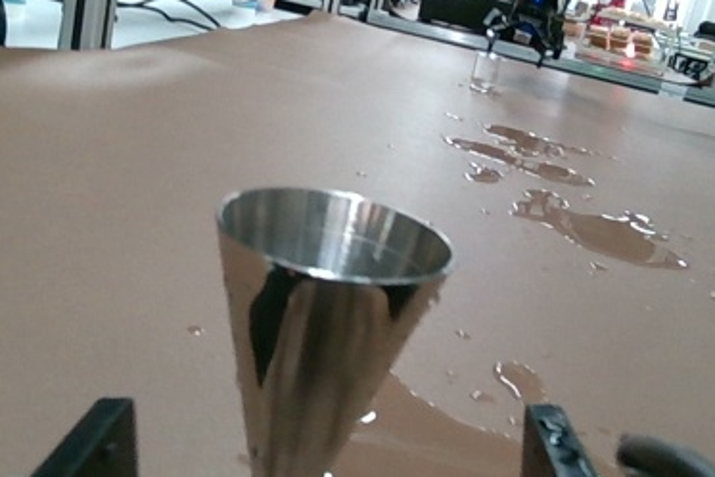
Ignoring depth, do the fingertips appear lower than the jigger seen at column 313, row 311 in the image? Yes.
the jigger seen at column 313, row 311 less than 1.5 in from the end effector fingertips No.
